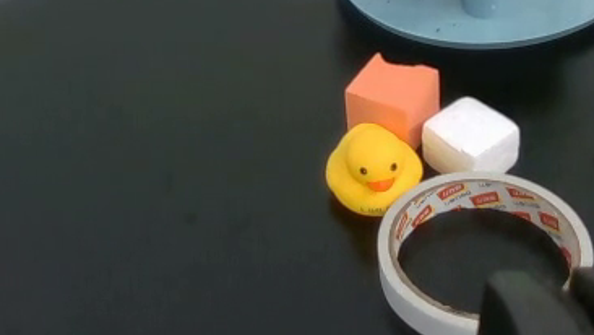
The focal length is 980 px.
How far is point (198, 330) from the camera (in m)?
0.472
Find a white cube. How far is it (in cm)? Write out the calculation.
Location: (469, 137)
Edge pixels: (422, 136), (518, 134)
Size in the image = sqrt((518 - 422)**2 + (136 - 134)**2) = 96 px
Actual size ~ 4.7 cm
Depth = focal length * actual size / size in the image = 980 * 4.7 / 96 = 48.0 cm
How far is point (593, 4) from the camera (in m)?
0.603
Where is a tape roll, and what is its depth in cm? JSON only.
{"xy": [505, 194], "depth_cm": 49.7}
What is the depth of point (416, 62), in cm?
60.0
